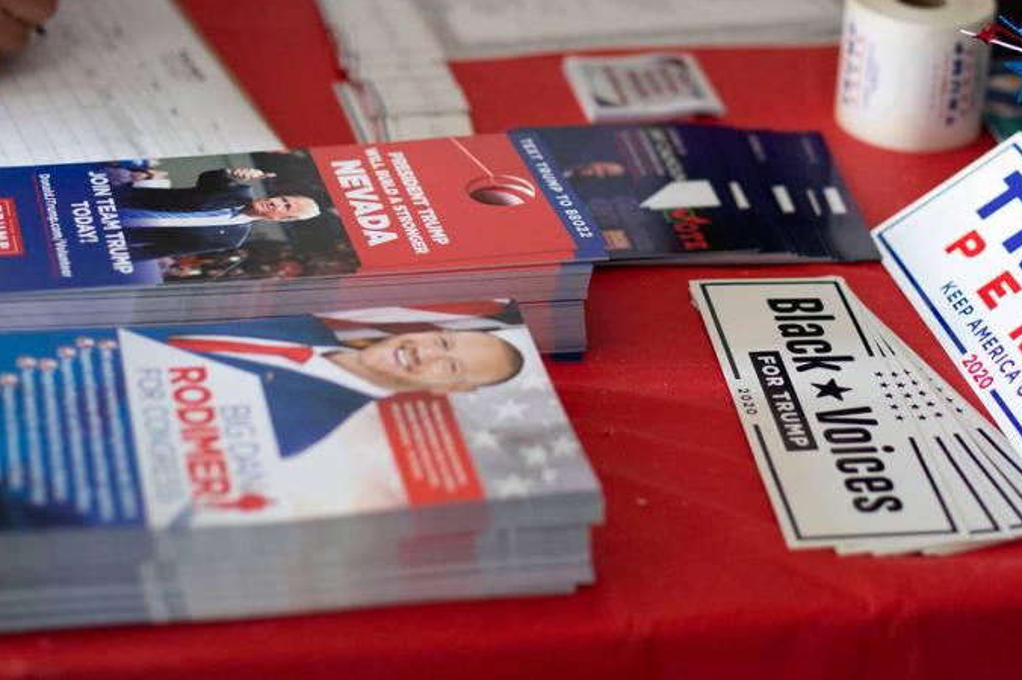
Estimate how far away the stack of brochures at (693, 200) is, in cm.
96.6
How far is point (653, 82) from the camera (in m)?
1.116
